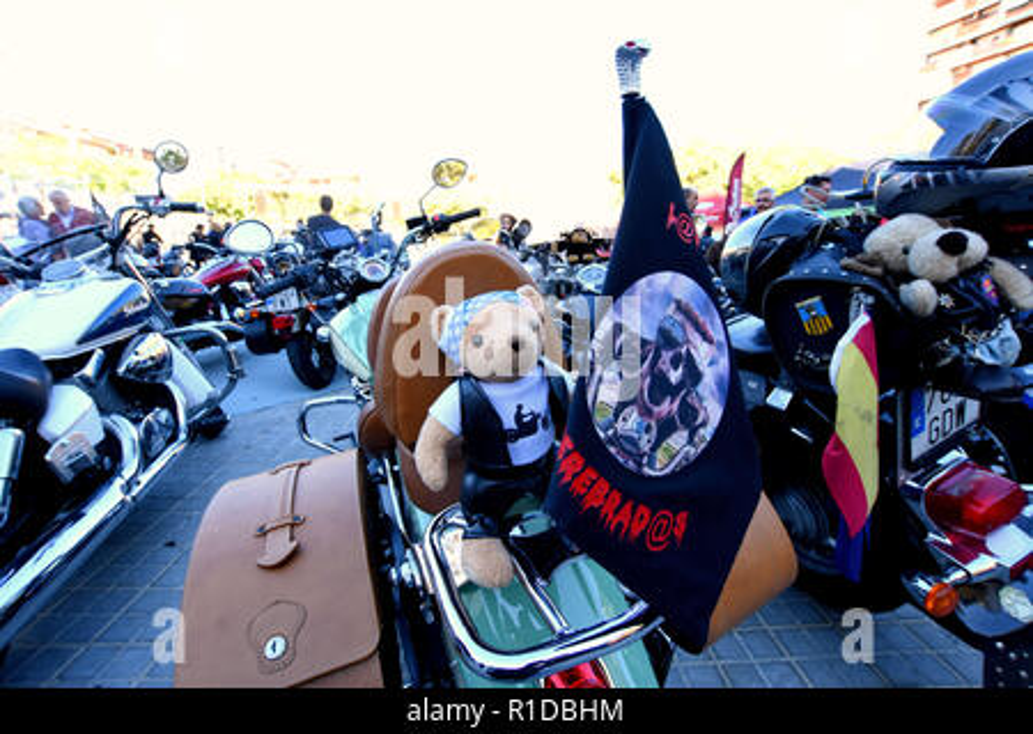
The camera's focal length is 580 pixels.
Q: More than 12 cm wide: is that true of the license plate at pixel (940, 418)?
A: Yes
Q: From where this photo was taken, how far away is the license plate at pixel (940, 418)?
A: 145.5 cm
